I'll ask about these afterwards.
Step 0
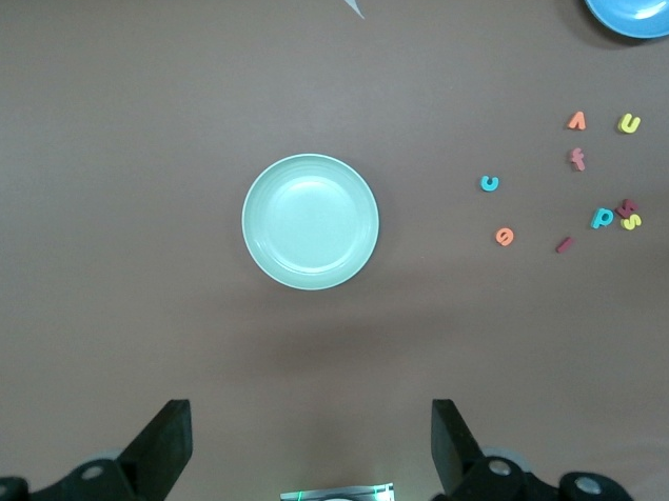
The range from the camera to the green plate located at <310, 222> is 60.7 centimetres.
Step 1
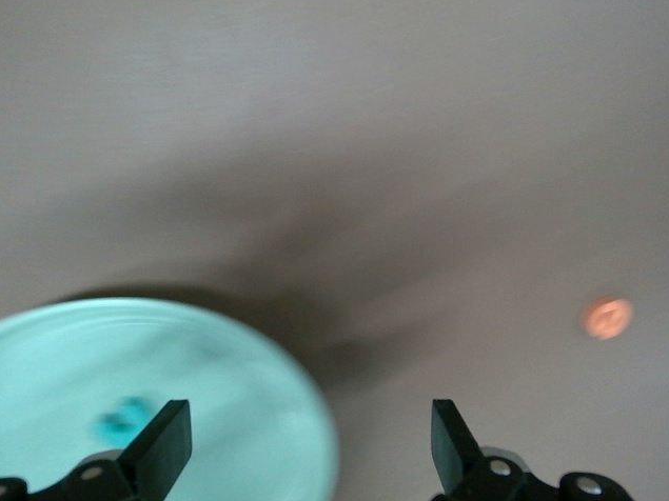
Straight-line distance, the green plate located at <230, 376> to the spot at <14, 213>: 12.2 centimetres.
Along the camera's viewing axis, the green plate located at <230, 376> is 20.7 centimetres out.
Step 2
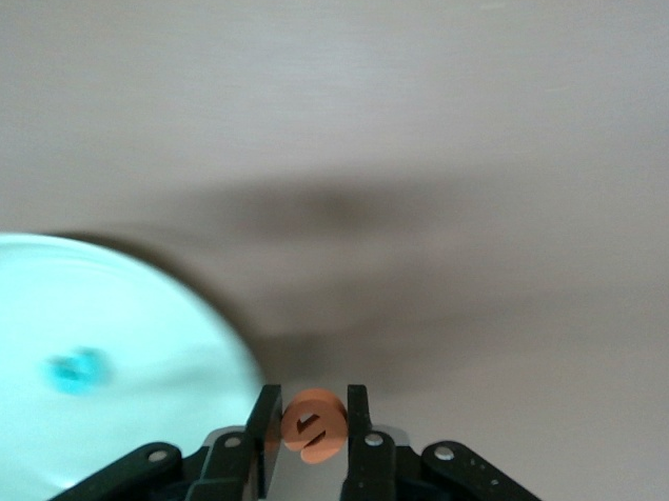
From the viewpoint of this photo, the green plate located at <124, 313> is 19.4 centimetres away.
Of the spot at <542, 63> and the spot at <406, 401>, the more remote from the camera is the spot at <406, 401>.
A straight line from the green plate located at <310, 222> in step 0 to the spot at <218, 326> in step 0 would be 22.1 centimetres long.
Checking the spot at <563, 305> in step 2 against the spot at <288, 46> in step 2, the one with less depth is the spot at <288, 46> in step 2.
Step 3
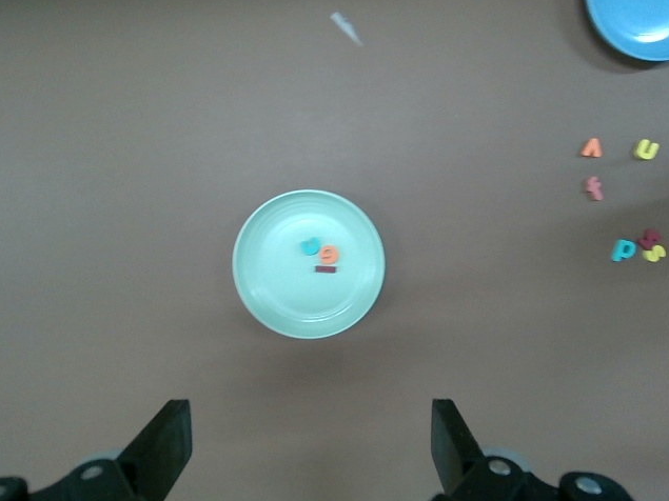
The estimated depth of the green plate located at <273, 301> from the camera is 55.4 centimetres.
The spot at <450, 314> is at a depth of 57.1 centimetres.
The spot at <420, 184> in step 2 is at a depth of 19.6 centimetres.
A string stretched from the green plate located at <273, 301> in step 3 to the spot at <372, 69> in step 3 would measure 33.4 centimetres.
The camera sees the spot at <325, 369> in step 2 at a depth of 21.8 centimetres.
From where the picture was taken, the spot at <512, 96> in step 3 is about 54.1 centimetres away.
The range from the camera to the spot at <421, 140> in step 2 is 19.1 centimetres.
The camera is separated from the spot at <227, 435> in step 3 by 58.3 centimetres.
